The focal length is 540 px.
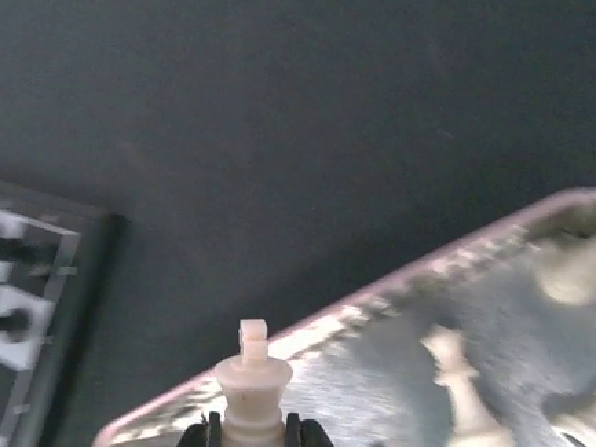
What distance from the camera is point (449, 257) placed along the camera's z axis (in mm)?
152

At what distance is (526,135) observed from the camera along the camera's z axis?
7.87 inches

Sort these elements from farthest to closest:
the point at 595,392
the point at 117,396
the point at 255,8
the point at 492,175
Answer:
the point at 255,8 > the point at 117,396 > the point at 492,175 > the point at 595,392

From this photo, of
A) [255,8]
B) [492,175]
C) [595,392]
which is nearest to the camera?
[595,392]

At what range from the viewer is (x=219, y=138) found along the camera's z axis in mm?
237

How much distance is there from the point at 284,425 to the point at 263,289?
0.127m

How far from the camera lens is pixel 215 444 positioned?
7.7 centimetres

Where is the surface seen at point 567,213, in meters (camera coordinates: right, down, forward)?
(0.074, -0.002, 0.157)

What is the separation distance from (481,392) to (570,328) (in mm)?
34

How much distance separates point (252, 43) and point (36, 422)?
0.191 m

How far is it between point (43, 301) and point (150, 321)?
5.0 centimetres

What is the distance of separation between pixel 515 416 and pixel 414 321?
0.140 feet

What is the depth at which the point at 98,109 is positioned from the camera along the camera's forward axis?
262 millimetres

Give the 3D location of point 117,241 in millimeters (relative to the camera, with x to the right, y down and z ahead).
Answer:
(-82, 8, 238)

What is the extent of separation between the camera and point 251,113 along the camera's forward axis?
23.5cm

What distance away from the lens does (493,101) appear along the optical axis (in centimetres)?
20.6

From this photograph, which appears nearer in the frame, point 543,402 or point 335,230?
point 543,402

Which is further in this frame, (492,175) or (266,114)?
(266,114)

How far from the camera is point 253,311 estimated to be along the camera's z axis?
21.2 cm

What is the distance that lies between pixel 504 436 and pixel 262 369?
11.8 cm

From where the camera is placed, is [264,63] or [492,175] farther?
[264,63]

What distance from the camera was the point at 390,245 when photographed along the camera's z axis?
20.4 centimetres

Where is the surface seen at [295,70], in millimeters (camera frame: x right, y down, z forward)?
(-2, -64, 234)
